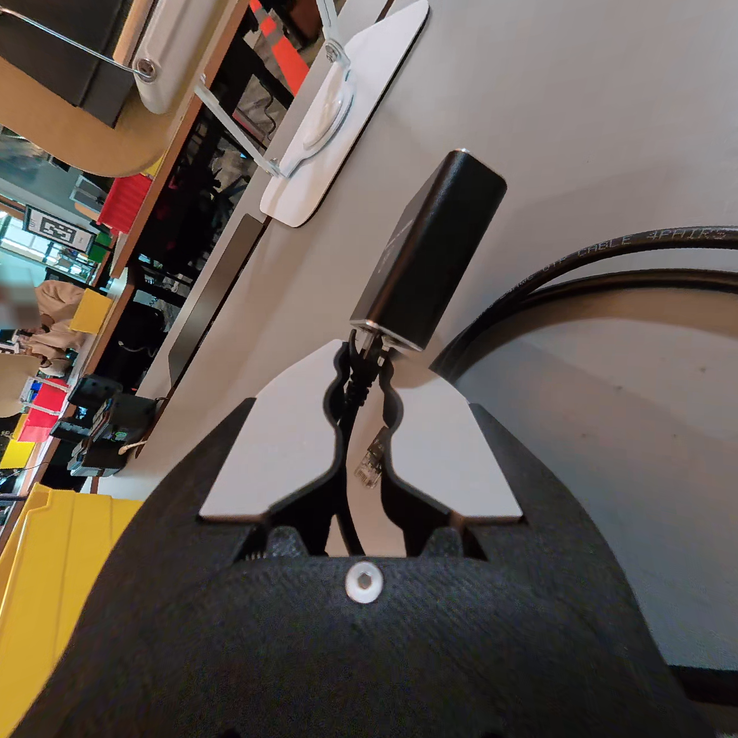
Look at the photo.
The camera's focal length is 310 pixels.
> Identify the one closer to the camera: the grey table at x=582, y=118 or the black switch at x=432, y=255. Use a full sentence.
Of the two, the grey table at x=582, y=118 and the black switch at x=432, y=255, the one nearest the camera is the black switch.
> Identify the one closer to the camera: pixel x=454, y=109 or pixel x=641, y=59. Use a full sentence.
Of the two, pixel x=454, y=109 and pixel x=641, y=59, the one nearest the camera is pixel x=641, y=59.
> Identify the one closer to the camera: pixel x=149, y=201 or the yellow bin at x=58, y=561. Use a full sentence.
Of the two, pixel x=149, y=201 and the yellow bin at x=58, y=561, the one nearest the camera is the yellow bin at x=58, y=561.
> Identify the one closer to the camera: pixel x=725, y=495 or pixel x=86, y=538. Use a full sentence.
Of the two, pixel x=725, y=495 and pixel x=86, y=538, the one nearest the camera is pixel x=725, y=495.
> Identify the one closer to the camera: pixel x=688, y=309 or pixel x=258, y=532. Use a full sentence.
Of the two, pixel x=688, y=309 and pixel x=258, y=532, the one nearest the camera is pixel x=258, y=532.
> how far apart the grey table at x=582, y=118 and the black switch at x=432, y=255
Use a full sentence.
The vector from the grey table at x=582, y=118 to the black switch at x=432, y=255 has a length of 0.124 metres.
> Please estimate how far the yellow bin at x=58, y=561 lies from pixel x=454, y=109. Use a full sentence.
The yellow bin at x=58, y=561 and pixel x=454, y=109 are 0.400 metres apart.
